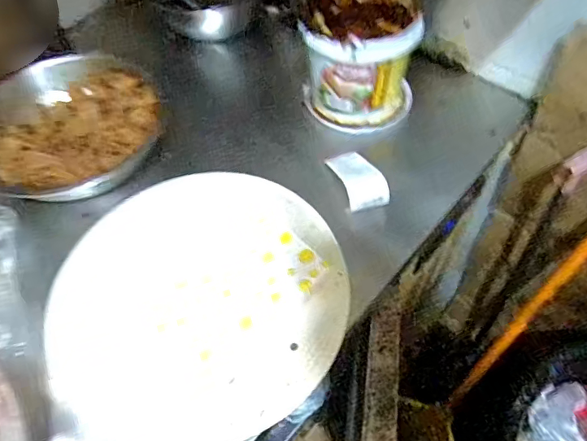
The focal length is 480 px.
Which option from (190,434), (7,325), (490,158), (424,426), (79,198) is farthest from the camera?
(424,426)

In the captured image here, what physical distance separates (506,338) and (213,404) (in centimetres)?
64.4

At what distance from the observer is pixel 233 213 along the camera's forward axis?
663mm

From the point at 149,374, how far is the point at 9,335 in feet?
0.589

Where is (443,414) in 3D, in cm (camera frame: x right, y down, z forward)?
(32.7, 42.3, 105.4)

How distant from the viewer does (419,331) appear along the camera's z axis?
131.3 cm

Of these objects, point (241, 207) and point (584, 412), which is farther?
point (584, 412)

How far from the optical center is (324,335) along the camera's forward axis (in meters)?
0.568

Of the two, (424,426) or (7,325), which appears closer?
(7,325)

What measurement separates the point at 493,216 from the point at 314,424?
2.174ft

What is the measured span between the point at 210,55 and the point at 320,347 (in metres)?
0.616

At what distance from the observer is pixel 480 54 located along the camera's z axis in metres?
0.800

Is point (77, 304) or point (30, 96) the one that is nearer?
point (77, 304)

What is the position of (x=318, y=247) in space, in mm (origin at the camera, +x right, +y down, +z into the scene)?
(32, 35, 626)

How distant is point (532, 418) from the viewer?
872 mm

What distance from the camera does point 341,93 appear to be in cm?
71.4

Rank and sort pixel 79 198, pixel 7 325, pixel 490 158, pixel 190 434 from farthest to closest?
pixel 490 158, pixel 79 198, pixel 7 325, pixel 190 434

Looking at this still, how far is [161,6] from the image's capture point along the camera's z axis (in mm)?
927

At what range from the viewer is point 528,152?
32.20 inches

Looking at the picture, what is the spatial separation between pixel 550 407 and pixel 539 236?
1.012 feet

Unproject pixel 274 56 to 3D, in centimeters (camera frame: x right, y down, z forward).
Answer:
(-3.8, -32.3, 95.5)

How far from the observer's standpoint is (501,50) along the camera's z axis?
0.768 meters

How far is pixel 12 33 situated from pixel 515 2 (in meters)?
0.862
